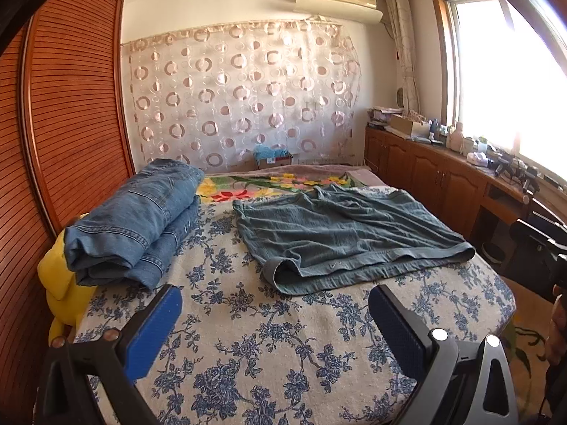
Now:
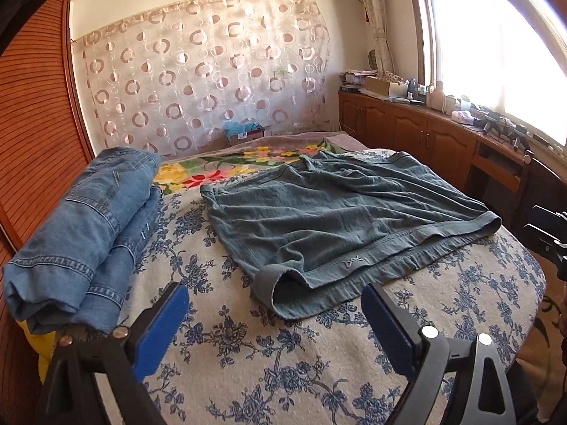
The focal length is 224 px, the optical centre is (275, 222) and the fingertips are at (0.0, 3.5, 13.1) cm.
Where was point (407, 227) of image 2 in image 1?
[386, 248]
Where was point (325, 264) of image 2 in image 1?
[316, 264]
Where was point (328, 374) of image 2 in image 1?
[303, 333]
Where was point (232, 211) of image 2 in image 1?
[255, 222]
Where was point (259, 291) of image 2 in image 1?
[266, 274]
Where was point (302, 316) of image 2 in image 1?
[292, 294]
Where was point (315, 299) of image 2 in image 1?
[303, 285]
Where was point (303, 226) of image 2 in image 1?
[305, 238]
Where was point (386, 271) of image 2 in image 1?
[359, 275]
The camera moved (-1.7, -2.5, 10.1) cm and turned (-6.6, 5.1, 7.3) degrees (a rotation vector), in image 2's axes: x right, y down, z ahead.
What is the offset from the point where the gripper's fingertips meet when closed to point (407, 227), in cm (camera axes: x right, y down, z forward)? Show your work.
Same point in image 1: (386, 248)
Lens distortion: too large to triangulate
Depth ≈ 24.1 cm
Right of the camera ≈ 16.2 cm
Down from the camera ≈ 0.7 cm
Offset = (right, down, depth) − fingertips = (16.2, 0.7, 24.1) − (0.0, 3.5, 13.1) = (16.2, -2.8, 11.0) cm
Between the fingers? no
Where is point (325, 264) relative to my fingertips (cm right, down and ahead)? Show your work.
Same point in image 1: (316, 264)
Lens distortion: small
Without the rotation = (316, 264) rotated by (6.6, -5.1, -7.3) degrees = (299, 233)
Shift in y = 233 − 264 = -31 px
Pixels from centre = 233 − 222 = 11 px
Depth = (focal length × move down − pixels from centre × move ahead) / shift = (224 × (-2.5) − 11 × 10.1) / (-31) = (-560 − 111.1) / (-31) = -671.1 / (-31) = 21.6 cm
Right of the camera ≈ 4.9 cm
Down from the camera ≈ 4.2 cm
Offset = (right, down, depth) − fingertips = (4.9, 4.2, 21.6) − (0.0, 3.5, 13.1) = (4.9, 0.7, 8.5) cm
Between the fingers? no
